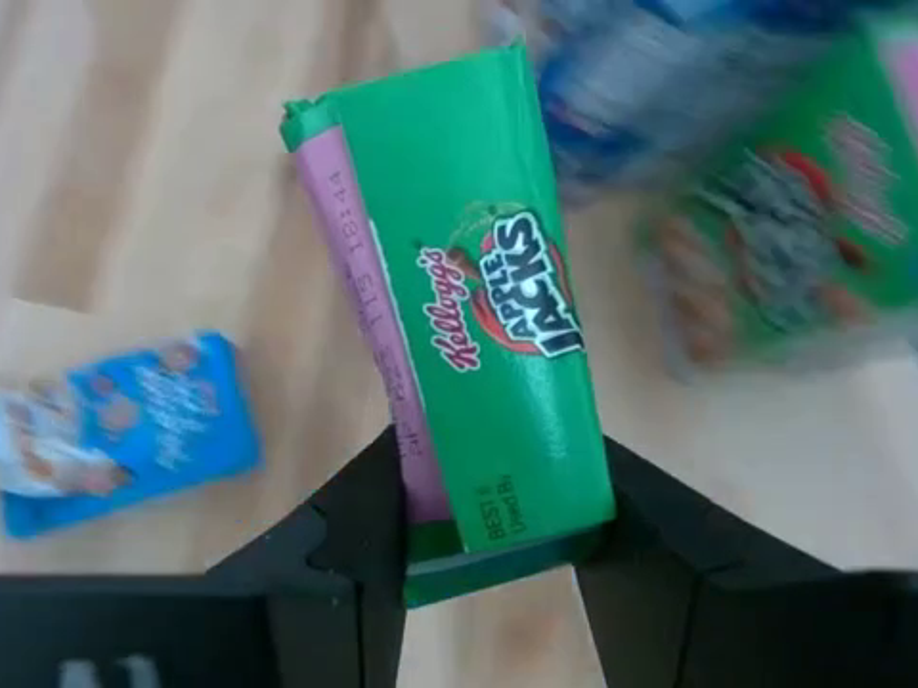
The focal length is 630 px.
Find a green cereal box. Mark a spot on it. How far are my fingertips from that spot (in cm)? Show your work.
Where the fingertips would meet: pixel (484, 452), depth: about 10.9 cm
Green cereal box: pixel (480, 306), depth: about 8.1 cm
Forward = object depth - fingertip depth = 8.1 - 10.9 = -2.8 cm
Right of the fingertips: about -0.3 cm
Down from the fingertips: about -2.4 cm
Distance = sqrt(forward^2 + right^2 + down^2) = sqrt((-2.8)^2 + (-0.3)^2 + (-2.4)^2) = 3.7 cm
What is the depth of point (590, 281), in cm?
26.4
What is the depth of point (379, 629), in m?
0.08
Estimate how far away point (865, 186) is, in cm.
16.4
